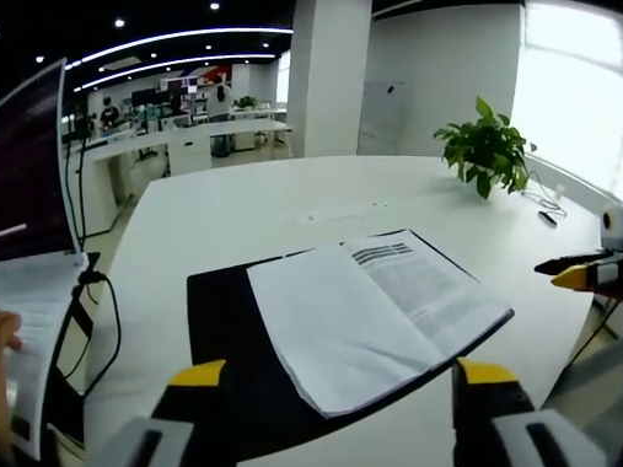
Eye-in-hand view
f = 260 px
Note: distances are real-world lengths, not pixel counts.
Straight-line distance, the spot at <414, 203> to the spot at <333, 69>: 249.9 centimetres.
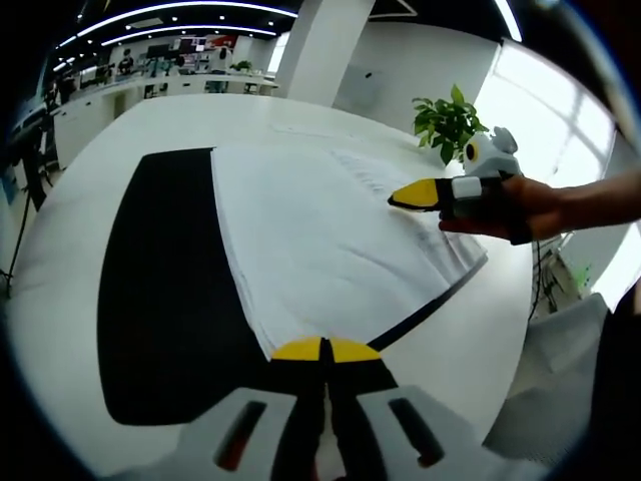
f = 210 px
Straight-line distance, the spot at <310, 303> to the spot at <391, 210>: 17.6 centimetres.
